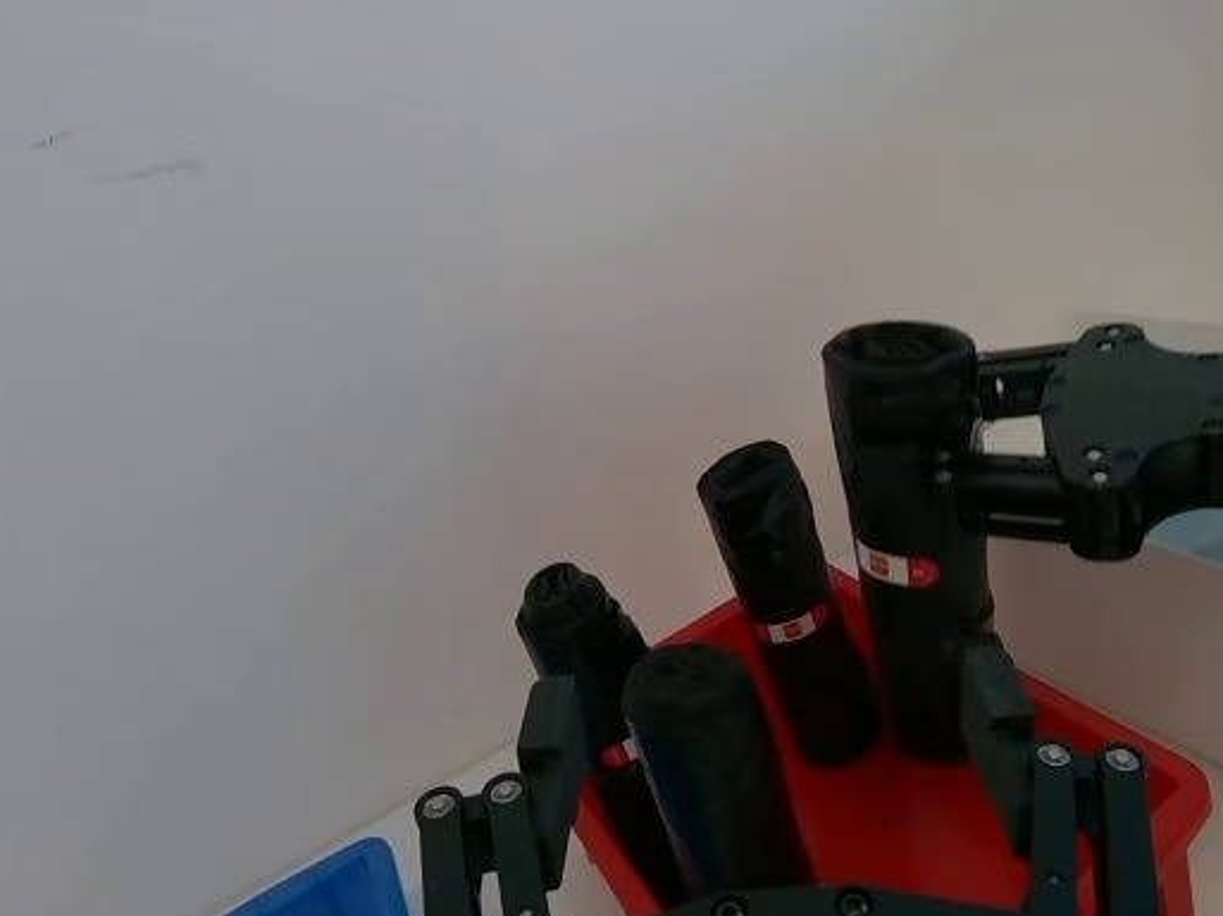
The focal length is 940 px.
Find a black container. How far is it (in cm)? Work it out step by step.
Location: (754, 492)
Opposite edges: (749, 621), (829, 591)
Apparent size = √((829 - 749)² + (621 - 591)²) = 85 px
Actual size ≈ 3.8 cm
Depth = focal length × actual size / apparent size = 940 × 3.8 / 85 = 42.0 cm
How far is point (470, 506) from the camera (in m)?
0.505
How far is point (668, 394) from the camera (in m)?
0.551
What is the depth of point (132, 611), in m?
0.435
